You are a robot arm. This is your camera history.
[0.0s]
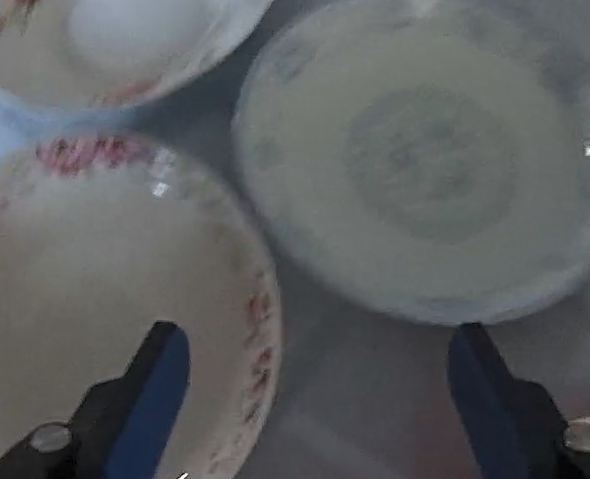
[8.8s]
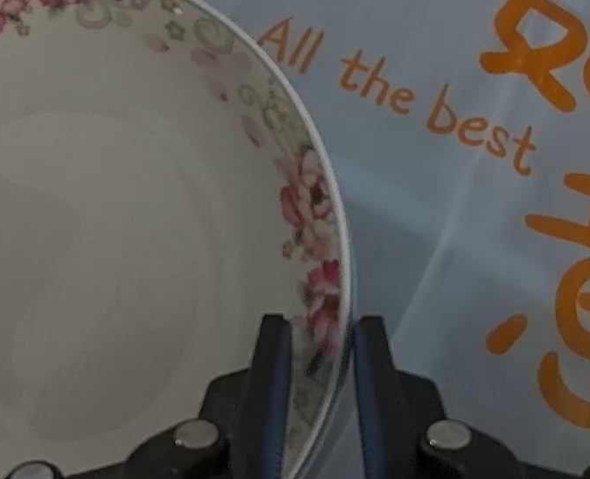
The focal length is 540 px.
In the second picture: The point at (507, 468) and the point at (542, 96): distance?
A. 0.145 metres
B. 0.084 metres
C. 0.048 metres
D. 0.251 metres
A.
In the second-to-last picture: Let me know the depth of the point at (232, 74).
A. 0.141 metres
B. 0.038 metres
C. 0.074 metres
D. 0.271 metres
D.
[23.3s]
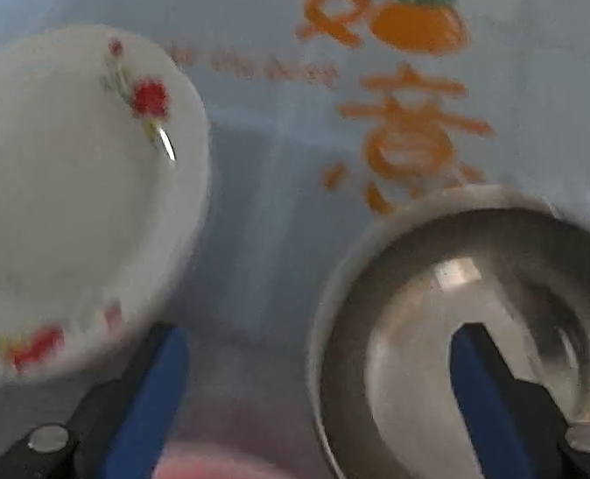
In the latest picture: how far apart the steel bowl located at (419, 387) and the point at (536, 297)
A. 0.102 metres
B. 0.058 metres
B.
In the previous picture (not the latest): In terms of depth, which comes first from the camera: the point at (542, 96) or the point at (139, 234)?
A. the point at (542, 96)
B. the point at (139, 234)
B.
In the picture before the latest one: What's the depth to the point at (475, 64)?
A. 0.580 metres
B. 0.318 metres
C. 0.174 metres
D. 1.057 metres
C.
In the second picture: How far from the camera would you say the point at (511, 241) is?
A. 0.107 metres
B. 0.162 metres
B.
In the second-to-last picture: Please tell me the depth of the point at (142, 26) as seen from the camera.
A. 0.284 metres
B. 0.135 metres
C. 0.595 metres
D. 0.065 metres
B.
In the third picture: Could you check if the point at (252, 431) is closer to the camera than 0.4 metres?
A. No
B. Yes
B.
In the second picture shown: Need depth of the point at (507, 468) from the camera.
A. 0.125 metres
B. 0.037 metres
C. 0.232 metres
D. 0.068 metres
D.
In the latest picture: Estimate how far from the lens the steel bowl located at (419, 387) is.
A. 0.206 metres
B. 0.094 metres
A.
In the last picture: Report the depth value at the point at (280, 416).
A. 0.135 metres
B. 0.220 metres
B.
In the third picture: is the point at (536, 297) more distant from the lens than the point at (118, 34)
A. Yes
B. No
B.
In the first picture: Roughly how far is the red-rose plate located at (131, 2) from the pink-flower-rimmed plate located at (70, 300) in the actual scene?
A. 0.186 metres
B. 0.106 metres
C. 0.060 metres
A.
